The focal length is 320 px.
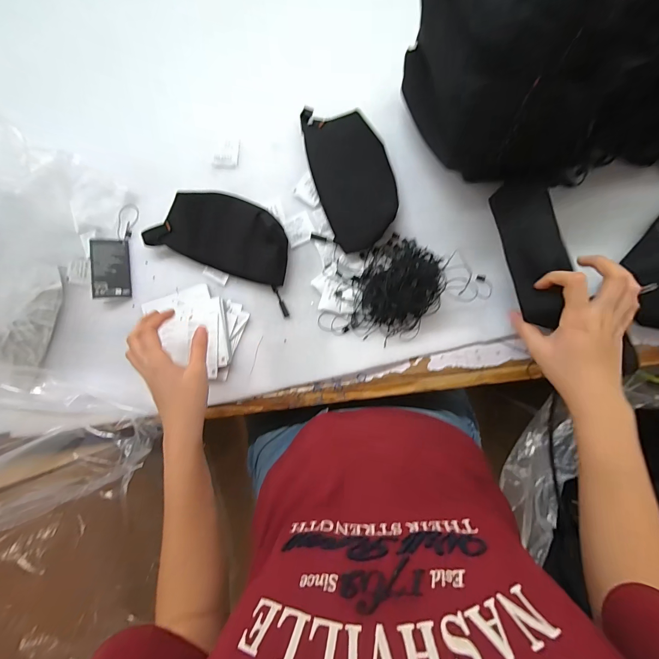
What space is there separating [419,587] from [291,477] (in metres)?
0.182

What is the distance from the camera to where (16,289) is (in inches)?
17.89

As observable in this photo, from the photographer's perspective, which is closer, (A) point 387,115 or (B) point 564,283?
(B) point 564,283

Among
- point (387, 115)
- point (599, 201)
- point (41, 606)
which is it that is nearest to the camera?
point (41, 606)

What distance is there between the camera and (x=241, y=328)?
0.462m

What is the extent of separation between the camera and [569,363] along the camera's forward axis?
32.2 cm

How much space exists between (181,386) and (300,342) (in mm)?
160

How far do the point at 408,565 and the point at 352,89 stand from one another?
0.587 m

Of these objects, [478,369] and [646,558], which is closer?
[646,558]

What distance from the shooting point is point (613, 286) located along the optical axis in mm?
310

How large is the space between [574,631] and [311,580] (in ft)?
0.512

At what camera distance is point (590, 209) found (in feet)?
1.325

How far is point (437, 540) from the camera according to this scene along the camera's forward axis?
0.799 ft

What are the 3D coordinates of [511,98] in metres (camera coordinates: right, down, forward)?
(0.161, -0.204, 0.285)

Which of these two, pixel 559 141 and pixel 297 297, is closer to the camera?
pixel 559 141

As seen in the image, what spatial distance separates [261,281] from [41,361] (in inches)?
14.83

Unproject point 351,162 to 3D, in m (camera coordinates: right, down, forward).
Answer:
(0.028, -0.220, 0.427)

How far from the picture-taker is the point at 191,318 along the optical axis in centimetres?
46.5

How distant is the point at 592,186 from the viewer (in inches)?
15.93

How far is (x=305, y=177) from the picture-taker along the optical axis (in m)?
0.461

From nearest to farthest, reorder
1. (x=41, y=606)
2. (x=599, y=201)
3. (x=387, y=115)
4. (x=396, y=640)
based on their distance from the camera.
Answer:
(x=396, y=640) < (x=41, y=606) < (x=599, y=201) < (x=387, y=115)

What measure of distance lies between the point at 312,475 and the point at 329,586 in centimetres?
12.6

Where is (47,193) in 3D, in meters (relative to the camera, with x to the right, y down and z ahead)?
(-0.436, -0.210, 0.499)
